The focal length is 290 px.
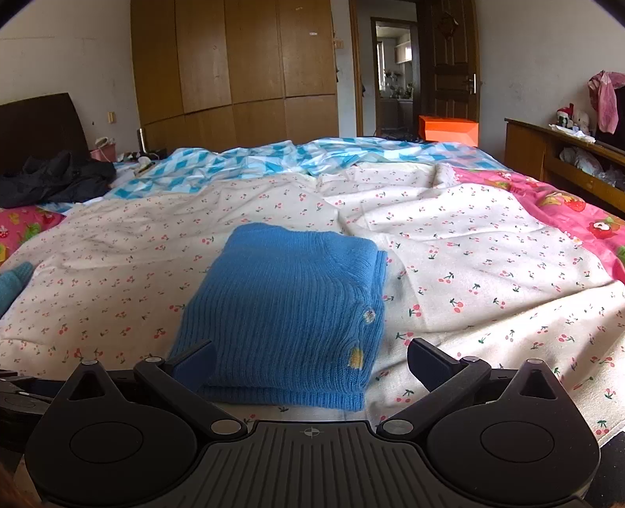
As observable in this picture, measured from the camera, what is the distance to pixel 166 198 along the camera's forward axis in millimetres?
686

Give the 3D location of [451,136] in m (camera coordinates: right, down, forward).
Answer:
(0.587, -0.504, 1.076)

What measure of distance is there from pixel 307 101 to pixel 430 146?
1.56 meters

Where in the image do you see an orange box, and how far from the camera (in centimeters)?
(448,128), 107.0 centimeters

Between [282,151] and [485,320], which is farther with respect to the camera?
[282,151]

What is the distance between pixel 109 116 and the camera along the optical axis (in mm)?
1595

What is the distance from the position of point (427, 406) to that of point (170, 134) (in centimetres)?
264.8

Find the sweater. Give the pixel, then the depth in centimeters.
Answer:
[289,309], 23.1 centimeters

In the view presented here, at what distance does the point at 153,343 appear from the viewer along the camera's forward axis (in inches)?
9.92

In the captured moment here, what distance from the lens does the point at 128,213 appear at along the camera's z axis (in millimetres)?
625

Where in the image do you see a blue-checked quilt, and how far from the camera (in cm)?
(273, 160), 86.8 cm

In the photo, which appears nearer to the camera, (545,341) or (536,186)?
(545,341)

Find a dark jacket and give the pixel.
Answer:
(53, 180)

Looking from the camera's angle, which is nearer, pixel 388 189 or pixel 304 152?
pixel 388 189

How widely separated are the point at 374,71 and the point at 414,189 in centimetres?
390.9

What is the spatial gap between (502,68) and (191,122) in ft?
8.44

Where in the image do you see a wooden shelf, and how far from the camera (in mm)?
[526,146], 1162 mm

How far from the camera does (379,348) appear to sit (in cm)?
23.4

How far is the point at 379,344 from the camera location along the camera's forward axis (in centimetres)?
23.5

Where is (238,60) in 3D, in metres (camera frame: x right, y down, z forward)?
(-0.582, -1.541, 1.914)

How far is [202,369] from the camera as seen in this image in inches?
4.27

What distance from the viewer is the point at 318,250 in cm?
33.6
